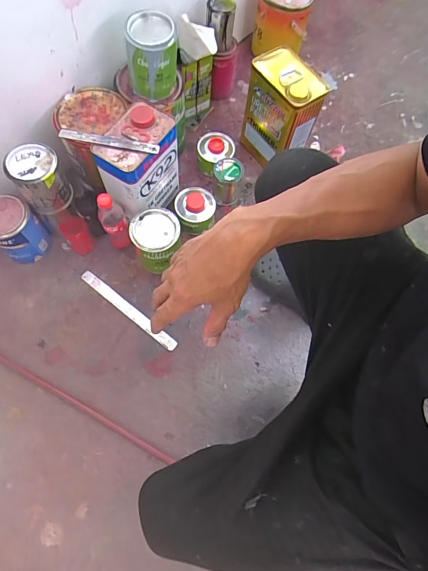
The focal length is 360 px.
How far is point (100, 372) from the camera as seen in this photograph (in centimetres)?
79.1

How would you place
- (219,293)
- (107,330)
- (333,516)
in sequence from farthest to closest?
(107,330) → (333,516) → (219,293)

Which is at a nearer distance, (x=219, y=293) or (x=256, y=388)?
(x=219, y=293)

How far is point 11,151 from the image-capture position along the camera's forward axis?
2.391 ft

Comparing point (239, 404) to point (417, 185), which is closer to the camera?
point (417, 185)

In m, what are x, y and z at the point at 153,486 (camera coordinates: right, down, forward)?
(-0.089, 0.295, 0.526)

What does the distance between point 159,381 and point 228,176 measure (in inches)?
20.29

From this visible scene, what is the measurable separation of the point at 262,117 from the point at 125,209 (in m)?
0.41

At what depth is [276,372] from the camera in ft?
2.66

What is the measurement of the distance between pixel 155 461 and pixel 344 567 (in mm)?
391

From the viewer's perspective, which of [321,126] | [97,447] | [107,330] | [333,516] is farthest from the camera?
[321,126]

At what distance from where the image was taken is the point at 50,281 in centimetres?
85.5

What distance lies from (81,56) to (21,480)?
89.2cm

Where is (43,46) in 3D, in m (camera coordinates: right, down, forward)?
(-0.335, -0.470, 0.702)

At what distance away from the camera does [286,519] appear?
0.45 meters

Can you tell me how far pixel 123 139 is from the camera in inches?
28.07

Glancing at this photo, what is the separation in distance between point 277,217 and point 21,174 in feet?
1.97

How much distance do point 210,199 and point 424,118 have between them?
80.6 cm

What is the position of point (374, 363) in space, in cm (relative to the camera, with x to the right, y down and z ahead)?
(19.1, 9.3, 42.7)

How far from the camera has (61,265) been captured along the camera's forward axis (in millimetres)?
876

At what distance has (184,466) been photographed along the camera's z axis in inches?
21.20

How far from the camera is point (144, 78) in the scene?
0.79 metres
